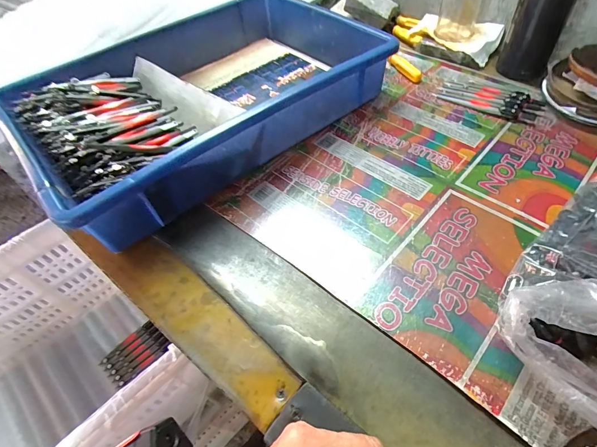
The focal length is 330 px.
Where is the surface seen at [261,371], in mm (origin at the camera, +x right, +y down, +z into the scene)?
(-29, 118, 261)

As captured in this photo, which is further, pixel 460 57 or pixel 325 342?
pixel 460 57

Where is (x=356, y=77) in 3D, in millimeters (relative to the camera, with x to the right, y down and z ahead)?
(74, -180, 421)

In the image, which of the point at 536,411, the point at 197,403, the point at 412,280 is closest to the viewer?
the point at 536,411

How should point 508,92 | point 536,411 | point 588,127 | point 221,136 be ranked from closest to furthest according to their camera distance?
point 536,411 < point 221,136 < point 588,127 < point 508,92

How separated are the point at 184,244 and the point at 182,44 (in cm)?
33.3

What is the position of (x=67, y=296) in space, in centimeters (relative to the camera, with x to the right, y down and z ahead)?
(-42.3, 13.7, 63.9)

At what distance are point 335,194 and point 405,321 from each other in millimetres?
161

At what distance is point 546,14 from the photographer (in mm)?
416

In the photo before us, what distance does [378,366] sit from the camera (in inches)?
10.08

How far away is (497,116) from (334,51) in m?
0.252

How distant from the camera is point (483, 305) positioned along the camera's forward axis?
276 millimetres

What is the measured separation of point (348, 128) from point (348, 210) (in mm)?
140

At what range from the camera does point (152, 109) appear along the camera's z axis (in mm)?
409

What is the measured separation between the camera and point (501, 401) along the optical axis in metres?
0.226

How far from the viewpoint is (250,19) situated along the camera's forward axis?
1.899ft

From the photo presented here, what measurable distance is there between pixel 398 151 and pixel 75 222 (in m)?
0.337

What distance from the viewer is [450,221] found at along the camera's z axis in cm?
33.3

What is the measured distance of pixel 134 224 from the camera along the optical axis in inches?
13.06

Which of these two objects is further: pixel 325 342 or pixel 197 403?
pixel 197 403

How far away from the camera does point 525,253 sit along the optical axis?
278mm

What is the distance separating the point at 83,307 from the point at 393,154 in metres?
0.647
